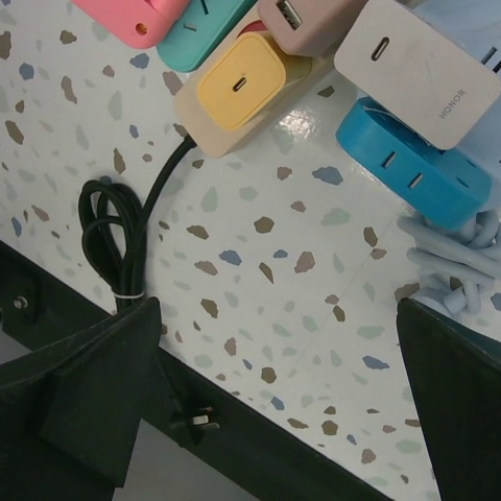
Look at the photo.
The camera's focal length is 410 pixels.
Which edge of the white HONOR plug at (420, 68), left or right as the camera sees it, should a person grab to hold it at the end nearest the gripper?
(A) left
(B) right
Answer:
A
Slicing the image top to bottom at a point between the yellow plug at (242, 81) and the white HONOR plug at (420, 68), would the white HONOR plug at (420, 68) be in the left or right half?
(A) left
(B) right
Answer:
B
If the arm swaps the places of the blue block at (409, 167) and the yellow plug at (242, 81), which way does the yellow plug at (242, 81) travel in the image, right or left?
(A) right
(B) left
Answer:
A
